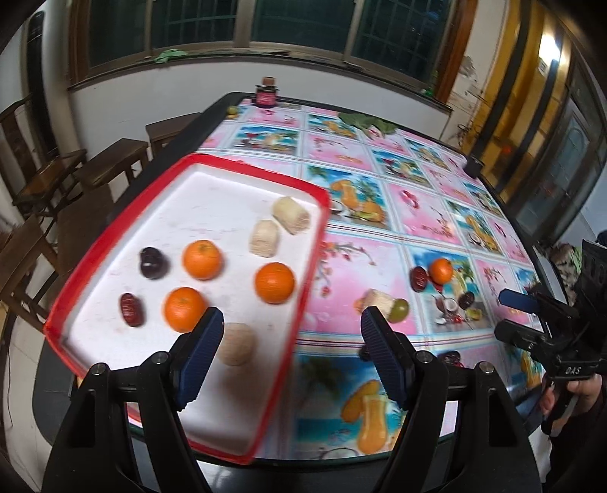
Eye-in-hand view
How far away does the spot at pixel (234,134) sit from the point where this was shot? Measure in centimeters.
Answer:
42.6 cm
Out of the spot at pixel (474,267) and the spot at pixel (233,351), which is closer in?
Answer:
The spot at pixel (233,351)
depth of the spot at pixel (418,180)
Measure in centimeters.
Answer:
42.1 cm
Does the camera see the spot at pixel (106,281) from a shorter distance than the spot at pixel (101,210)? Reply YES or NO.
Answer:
YES
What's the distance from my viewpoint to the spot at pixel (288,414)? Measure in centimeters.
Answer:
14.8 cm
